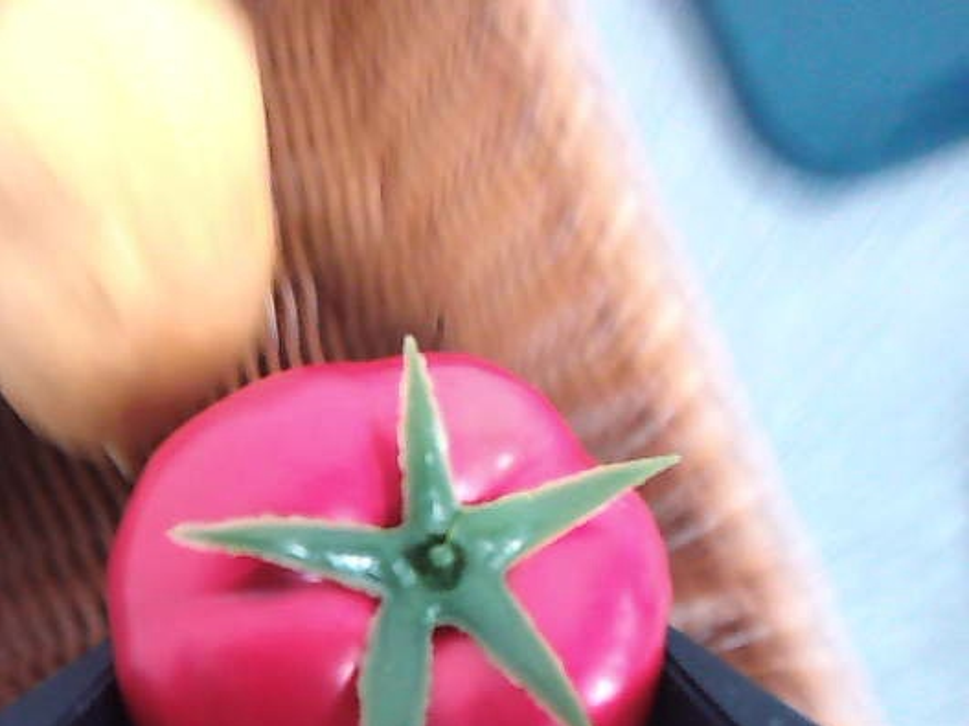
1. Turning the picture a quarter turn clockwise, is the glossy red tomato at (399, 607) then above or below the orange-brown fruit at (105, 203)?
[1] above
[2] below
[2]
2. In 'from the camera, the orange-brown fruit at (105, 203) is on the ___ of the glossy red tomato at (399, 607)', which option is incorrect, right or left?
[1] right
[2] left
[1]
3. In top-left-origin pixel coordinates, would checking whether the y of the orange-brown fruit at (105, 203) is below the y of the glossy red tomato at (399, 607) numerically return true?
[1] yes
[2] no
[1]
